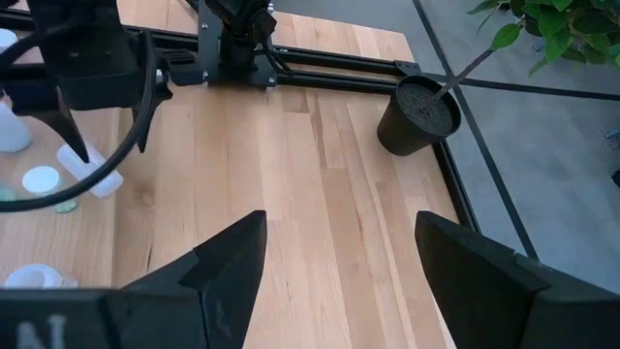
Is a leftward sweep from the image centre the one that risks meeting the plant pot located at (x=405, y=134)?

No

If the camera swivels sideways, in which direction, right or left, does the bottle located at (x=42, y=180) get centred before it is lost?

Left

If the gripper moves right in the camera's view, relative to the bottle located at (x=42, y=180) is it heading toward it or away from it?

Away from it

